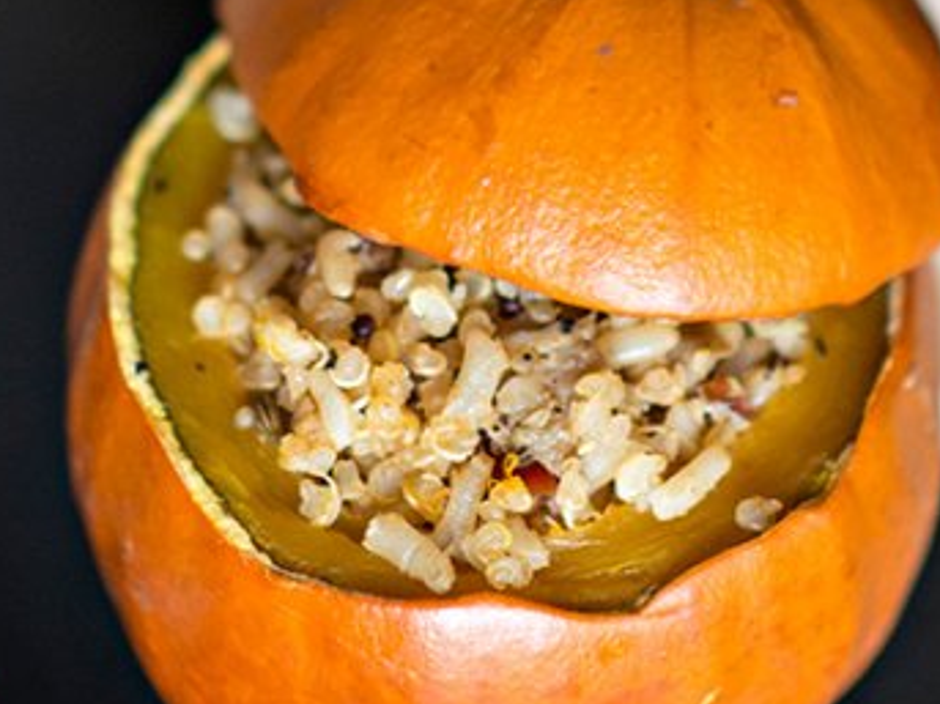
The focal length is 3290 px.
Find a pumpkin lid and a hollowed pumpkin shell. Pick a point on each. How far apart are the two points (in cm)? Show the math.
Pumpkin lid: pixel (615, 39), depth: about 32.9 cm
Hollowed pumpkin shell: pixel (489, 667), depth: about 32.2 cm
Offset in the image plane: about 6.3 cm
Depth offset = 32.9 - 32.2 = 0.7 cm
Distance = sqrt(offset in the image plane^2 + depth offset^2) = sqrt(6.3^2 + 0.7^2) = 6.3 cm
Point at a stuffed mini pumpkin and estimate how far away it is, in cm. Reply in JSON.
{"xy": [533, 313], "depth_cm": 33.6}
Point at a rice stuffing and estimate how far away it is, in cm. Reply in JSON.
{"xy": [461, 387], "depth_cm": 32.7}
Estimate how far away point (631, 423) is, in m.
0.330
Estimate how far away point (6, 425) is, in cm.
40.0
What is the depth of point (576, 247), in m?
0.320
